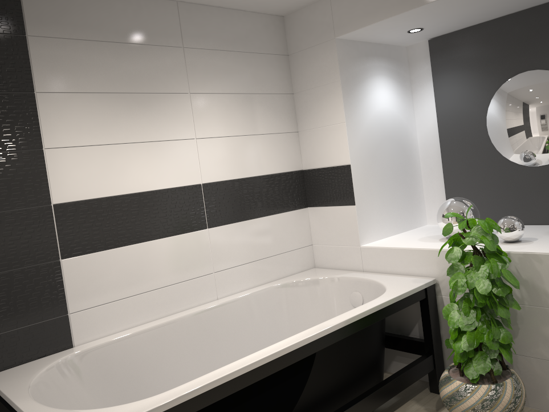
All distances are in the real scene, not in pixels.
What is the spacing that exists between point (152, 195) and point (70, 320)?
0.79 metres

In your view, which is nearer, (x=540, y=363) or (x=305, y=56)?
(x=540, y=363)

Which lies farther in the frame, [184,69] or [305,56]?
[305,56]

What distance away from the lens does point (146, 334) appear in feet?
9.04

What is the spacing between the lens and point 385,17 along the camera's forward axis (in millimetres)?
3014

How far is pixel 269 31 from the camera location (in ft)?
11.6

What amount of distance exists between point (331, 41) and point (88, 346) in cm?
236

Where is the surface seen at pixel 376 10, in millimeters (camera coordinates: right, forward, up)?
(623, 3051, 1192)

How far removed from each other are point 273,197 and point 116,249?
1182 mm

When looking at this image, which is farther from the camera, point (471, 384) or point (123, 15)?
point (123, 15)

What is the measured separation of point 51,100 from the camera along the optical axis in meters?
2.54

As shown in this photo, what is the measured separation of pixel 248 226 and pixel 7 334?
152 centimetres

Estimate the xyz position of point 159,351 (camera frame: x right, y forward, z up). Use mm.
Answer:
(-627, 2791, -794)

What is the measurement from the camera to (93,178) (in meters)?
2.68

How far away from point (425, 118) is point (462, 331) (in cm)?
184

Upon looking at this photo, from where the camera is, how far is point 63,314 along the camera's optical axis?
101 inches

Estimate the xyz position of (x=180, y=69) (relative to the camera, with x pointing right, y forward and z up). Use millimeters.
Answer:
(-570, 3048, 825)

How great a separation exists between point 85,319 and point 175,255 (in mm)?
606

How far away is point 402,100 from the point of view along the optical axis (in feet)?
12.5

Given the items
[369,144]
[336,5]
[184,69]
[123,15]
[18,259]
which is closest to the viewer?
[18,259]

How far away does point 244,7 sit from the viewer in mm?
3324

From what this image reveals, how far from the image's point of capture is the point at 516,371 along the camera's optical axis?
108 inches

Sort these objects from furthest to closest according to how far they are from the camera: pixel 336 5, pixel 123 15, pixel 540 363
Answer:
pixel 336 5, pixel 123 15, pixel 540 363
